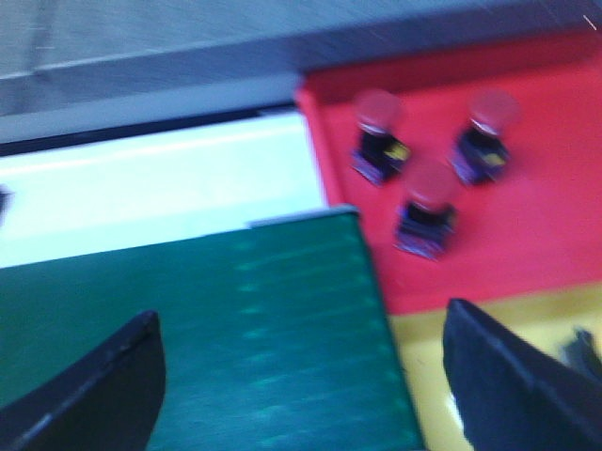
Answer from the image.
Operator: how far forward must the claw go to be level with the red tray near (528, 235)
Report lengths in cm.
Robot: 24.7 cm.
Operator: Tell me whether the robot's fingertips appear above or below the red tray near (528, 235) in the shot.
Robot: Below.
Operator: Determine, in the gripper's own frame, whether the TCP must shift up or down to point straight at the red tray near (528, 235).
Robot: Down.
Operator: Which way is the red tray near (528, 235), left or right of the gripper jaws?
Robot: Right.
